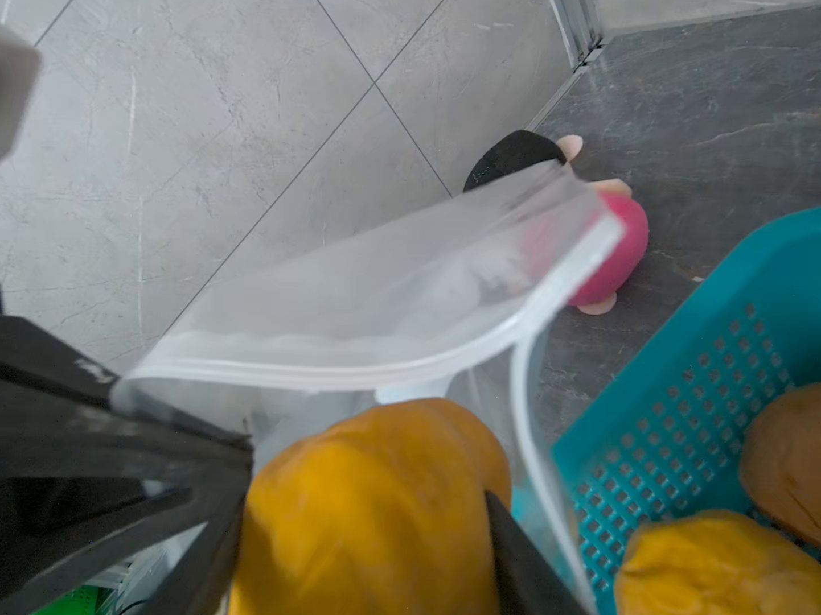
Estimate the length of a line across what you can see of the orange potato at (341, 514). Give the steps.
Real size ~ 4.9 cm
Opposite edges: (245, 514), (488, 514)
Size in the image = 488 - 245 = 243 px
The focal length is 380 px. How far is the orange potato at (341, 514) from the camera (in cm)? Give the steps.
Depth = focal length * real size / size in the image = 380 * 4.9 / 243 = 7.7 cm
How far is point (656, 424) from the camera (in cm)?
19.2
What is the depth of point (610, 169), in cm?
39.5
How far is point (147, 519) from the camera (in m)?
0.099
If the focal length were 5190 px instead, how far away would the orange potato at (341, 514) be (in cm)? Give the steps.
Depth = focal length * real size / size in the image = 5190 * 4.9 / 243 = 104.7 cm
